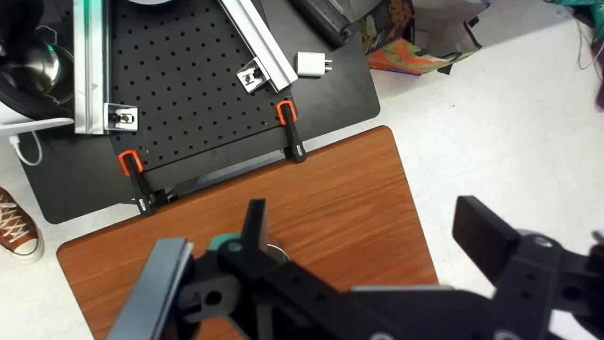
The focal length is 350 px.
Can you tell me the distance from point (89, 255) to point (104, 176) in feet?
0.42

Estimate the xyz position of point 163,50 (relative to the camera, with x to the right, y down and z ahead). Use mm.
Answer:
(-220, -193, 552)

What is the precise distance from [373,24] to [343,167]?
699 mm

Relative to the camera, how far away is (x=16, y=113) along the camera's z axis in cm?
46.4

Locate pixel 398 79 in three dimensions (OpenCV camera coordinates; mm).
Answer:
(386, -370, 1392)

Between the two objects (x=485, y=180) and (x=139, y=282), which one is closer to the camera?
(x=139, y=282)

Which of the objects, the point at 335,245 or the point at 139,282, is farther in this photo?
the point at 335,245

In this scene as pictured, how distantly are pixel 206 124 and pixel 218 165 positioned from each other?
72 millimetres

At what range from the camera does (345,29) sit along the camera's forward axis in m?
0.57

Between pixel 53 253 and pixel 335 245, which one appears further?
pixel 53 253

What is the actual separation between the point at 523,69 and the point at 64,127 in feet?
5.44

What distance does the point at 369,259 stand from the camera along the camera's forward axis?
0.63 meters

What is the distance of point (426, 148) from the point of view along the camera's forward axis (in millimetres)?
1438

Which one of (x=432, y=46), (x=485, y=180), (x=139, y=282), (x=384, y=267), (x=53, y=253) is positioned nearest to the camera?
(x=139, y=282)

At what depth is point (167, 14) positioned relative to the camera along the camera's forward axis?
0.55m

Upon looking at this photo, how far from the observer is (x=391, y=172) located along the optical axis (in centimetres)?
62.1

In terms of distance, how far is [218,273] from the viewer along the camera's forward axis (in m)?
0.11

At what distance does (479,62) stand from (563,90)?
0.43 m

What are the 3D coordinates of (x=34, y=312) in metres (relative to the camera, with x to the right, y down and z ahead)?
(-0.987, 0.521, 1.277)

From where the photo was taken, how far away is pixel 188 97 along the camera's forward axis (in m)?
0.57

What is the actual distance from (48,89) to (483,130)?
1497mm

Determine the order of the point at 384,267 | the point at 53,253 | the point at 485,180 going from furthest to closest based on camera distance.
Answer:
the point at 485,180
the point at 53,253
the point at 384,267

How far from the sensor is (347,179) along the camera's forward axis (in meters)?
0.61
